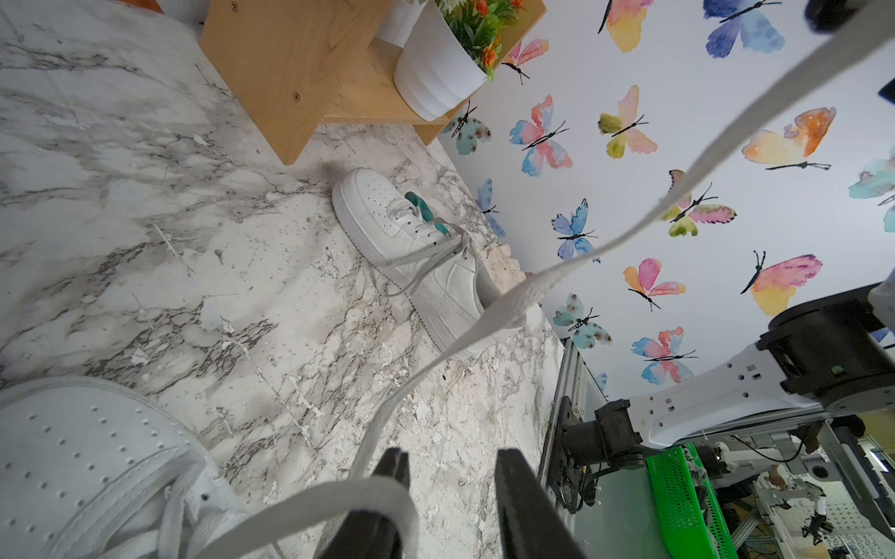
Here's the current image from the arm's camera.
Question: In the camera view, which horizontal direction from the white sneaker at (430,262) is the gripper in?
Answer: right

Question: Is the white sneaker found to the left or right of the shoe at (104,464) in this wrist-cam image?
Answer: right

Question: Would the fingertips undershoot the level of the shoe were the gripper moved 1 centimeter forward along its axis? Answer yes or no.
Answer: yes

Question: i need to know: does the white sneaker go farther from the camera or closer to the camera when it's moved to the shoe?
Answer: closer

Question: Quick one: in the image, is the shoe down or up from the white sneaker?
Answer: down

